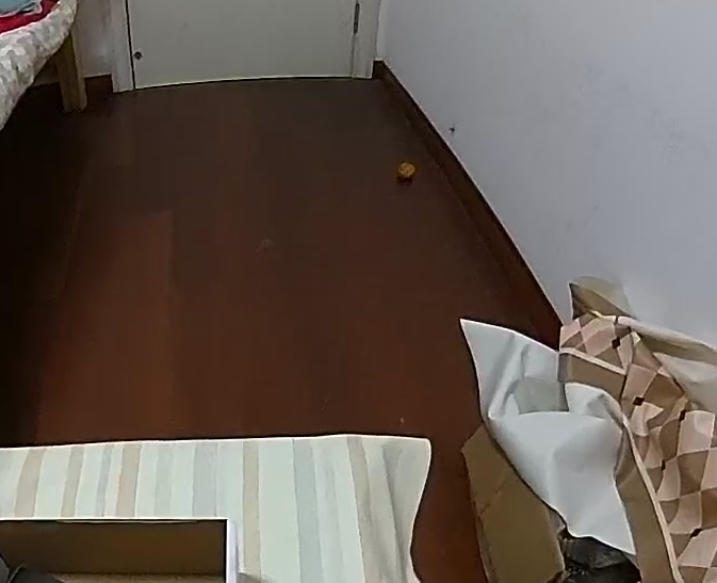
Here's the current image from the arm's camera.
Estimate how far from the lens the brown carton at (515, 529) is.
806mm
